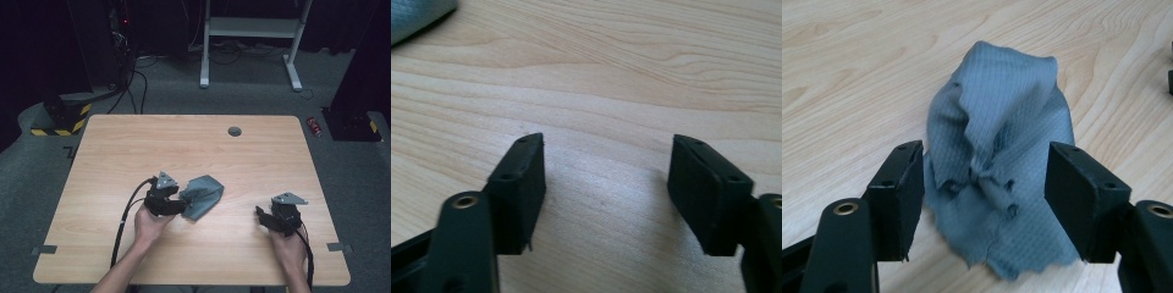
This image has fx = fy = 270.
Work out whether the surface at 896,29 or the surface at 1161,169 is the more distant one.
Answer:
the surface at 896,29
camera to the surface at 863,131 distance pls
Answer:
17.1 centimeters
Which object lies further away from the lens, the surface at 1171,144 or the surface at 1023,44?
Answer:
the surface at 1023,44
I want the one farther from the camera, the surface at 1036,137 or the surface at 909,194.
Answer:
the surface at 1036,137
Give me the direct distance from the surface at 909,194 to the surface at 863,131.
Answer:
10.8 centimeters
How far would I have to move to get from the surface at 896,29 to the surface at 1161,169 in a straight line?
Answer:
23.9 centimeters
